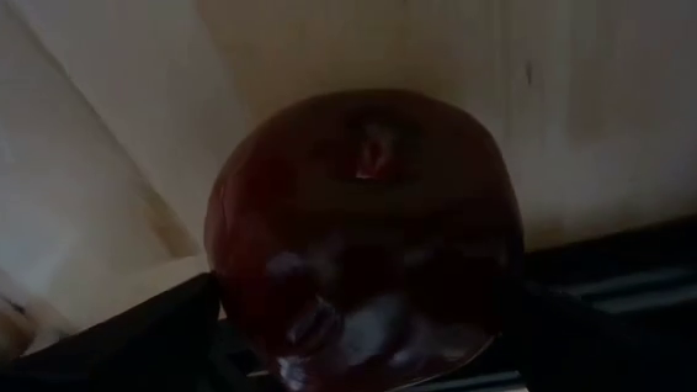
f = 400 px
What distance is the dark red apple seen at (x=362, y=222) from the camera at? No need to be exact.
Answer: 9 cm.
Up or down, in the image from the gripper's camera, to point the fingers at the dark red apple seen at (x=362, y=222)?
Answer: Up.
